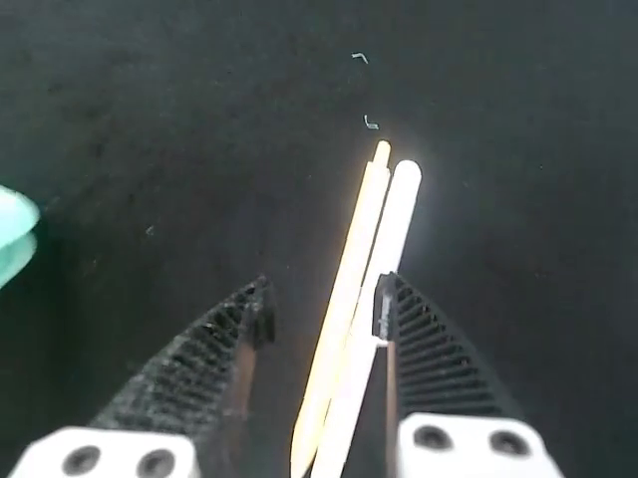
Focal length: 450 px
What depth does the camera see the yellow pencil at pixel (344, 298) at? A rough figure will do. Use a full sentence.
The yellow pencil at pixel (344, 298) lies at roughly 8 inches from the camera.
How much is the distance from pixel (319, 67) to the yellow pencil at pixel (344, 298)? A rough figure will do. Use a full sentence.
Pixel (319, 67) and the yellow pencil at pixel (344, 298) are 4 inches apart.
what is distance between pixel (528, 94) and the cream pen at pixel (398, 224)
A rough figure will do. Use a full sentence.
In the real scene, pixel (528, 94) and the cream pen at pixel (398, 224) are separated by 4 inches, point to point.
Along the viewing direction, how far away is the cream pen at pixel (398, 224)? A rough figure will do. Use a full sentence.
The distance from the camera to the cream pen at pixel (398, 224) is 8 inches.
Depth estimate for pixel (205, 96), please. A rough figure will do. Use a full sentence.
Measured from the camera, pixel (205, 96) is 8 inches away.
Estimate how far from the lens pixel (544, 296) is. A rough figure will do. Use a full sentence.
The image puts pixel (544, 296) at a depth of 8 inches.
